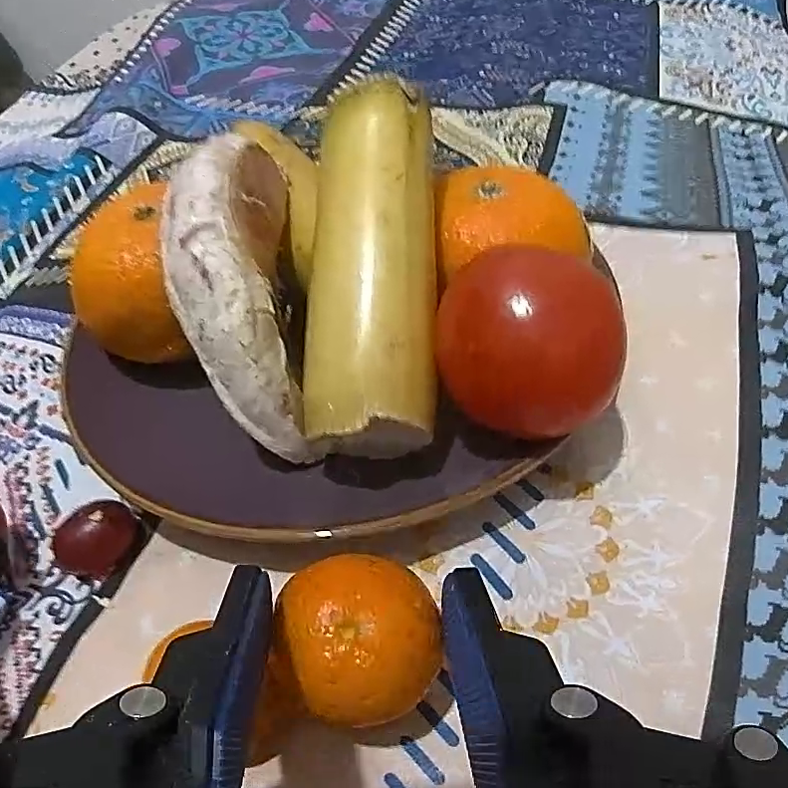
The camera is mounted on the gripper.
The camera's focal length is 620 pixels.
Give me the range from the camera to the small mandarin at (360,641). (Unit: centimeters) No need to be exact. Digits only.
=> 12
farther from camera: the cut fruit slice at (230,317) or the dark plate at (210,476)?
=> dark plate
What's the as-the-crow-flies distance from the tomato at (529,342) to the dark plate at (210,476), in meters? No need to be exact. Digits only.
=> 0.10
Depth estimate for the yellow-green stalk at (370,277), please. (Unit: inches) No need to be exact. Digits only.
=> 6
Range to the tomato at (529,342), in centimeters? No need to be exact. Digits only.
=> 13
